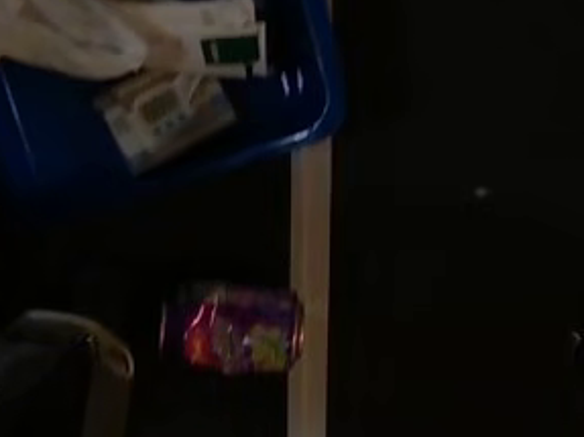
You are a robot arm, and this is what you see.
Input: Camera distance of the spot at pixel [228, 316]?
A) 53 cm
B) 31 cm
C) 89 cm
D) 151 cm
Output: A
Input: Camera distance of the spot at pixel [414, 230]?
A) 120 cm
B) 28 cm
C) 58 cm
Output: C
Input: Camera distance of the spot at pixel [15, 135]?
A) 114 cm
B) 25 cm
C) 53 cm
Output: C
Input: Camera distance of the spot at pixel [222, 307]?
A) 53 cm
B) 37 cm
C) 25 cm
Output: A
